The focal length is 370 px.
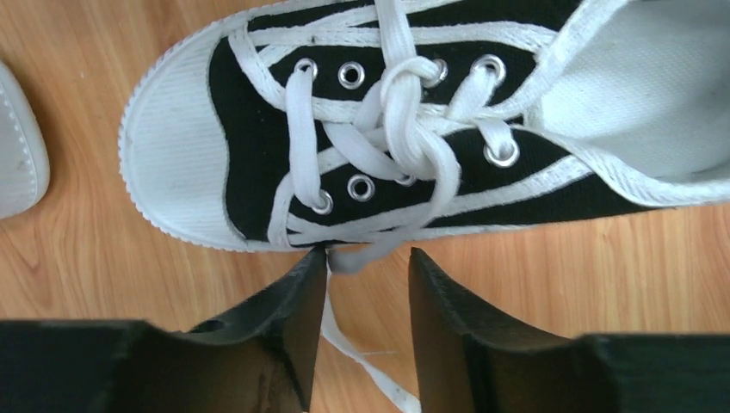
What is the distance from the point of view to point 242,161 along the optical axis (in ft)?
0.441

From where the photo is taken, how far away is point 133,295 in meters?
0.193

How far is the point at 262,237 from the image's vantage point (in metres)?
0.138

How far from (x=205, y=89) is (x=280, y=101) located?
0.095 ft

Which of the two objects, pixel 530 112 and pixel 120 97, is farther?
pixel 120 97

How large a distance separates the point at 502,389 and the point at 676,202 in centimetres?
7.6

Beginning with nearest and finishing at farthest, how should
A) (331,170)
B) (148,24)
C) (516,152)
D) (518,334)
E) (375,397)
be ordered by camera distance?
(518,334) → (516,152) → (331,170) → (148,24) → (375,397)

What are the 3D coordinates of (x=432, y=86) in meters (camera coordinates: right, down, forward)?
(0.017, -0.034, 0.101)

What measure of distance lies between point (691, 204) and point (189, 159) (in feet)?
0.504

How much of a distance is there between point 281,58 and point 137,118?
0.059 meters

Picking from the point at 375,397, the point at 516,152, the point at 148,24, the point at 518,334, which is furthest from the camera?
the point at 375,397

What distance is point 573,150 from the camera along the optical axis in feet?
0.311

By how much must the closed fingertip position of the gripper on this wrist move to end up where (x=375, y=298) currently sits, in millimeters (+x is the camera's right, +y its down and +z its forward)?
(3, 27, 38)

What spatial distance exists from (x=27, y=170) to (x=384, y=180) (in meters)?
0.159

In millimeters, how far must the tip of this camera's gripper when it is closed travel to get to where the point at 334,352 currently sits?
76

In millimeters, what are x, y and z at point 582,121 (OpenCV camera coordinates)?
(74, -31, 130)

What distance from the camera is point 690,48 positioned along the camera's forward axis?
0.124 metres

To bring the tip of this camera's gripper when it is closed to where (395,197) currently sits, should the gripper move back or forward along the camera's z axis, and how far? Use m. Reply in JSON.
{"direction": "back", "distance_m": 0.032}

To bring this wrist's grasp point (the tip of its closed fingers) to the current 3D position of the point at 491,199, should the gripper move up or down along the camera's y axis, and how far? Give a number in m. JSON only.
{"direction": "up", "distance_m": 0.020}

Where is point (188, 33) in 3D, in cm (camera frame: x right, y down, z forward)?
(-8.2, -7.8, 16.4)

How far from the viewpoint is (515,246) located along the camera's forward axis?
0.585 ft

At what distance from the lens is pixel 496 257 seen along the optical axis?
180 millimetres

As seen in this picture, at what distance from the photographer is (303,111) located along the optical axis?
119 mm

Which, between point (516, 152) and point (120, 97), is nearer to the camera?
point (516, 152)

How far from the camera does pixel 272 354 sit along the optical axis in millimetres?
62

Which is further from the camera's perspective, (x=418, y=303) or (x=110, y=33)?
(x=110, y=33)

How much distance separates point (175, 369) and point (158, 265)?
0.578 ft
